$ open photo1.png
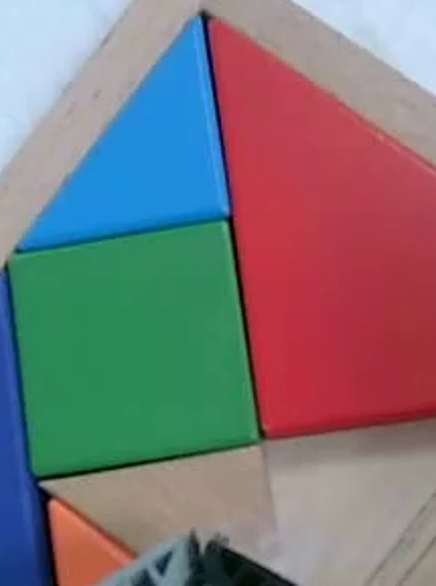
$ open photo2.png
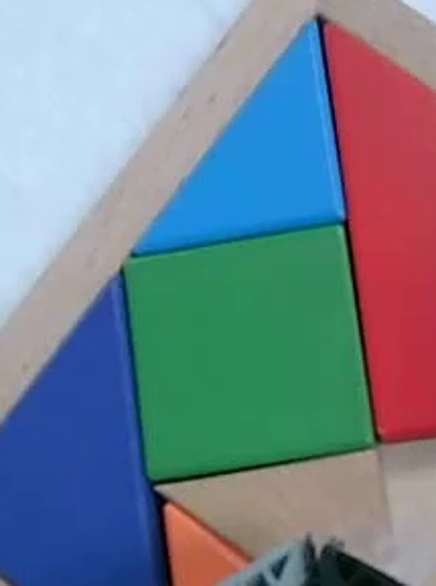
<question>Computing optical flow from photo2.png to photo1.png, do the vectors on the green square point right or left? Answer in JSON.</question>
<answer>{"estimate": "left"}</answer>
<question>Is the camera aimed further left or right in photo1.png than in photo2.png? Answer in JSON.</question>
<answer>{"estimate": "right"}</answer>
